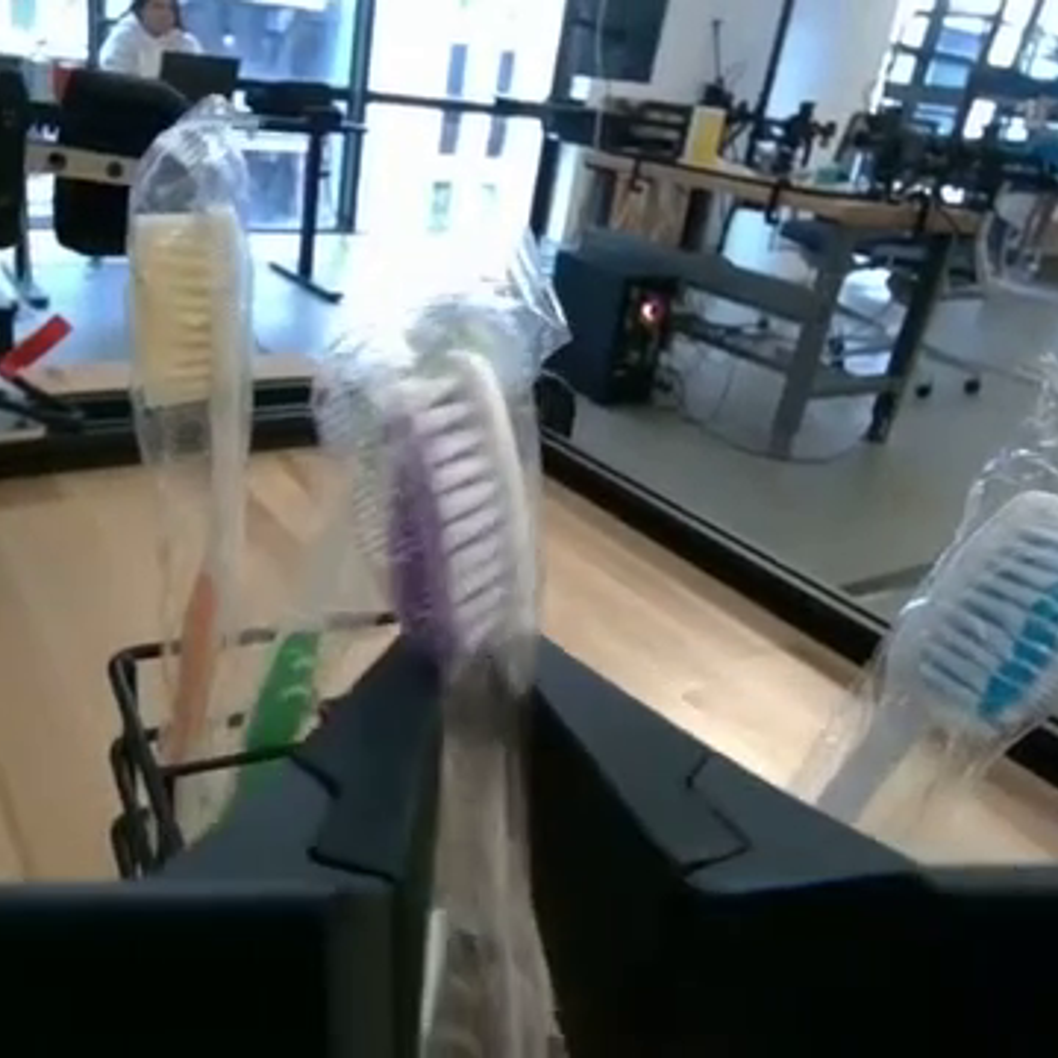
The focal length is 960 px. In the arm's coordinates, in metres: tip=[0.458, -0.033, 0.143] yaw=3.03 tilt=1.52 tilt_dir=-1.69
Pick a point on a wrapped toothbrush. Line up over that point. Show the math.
Wrapped toothbrush: at (454, 559)
Spot straight below the gripper: (487, 681)
Offset right in the image ≈ -0.006 m
Offset up in the image ≈ -0.004 m
Image right, in the arm's axes = (cos(yaw), sin(yaw)) = (cos(3.03), sin(3.03)) = (-0.994, 0.111)
Image up, in the arm's axes = (-sin(yaw), cos(yaw)) = (-0.111, -0.994)
Move = offset right * image right + offset up * image up = -0.006 * (-0.994, 0.111) + (-0.004) * (-0.111, -0.994) = (0.006, 0.003) m
Target = tip + move = (0.458, -0.033) + (0.006, 0.003) = (0.464, -0.030) m
Distance to move = sqrt(0.006^2 + 0.003^2) = 0.007 m
Lined up already (within 0.02 m)? 0.007 < 0.02, so yes
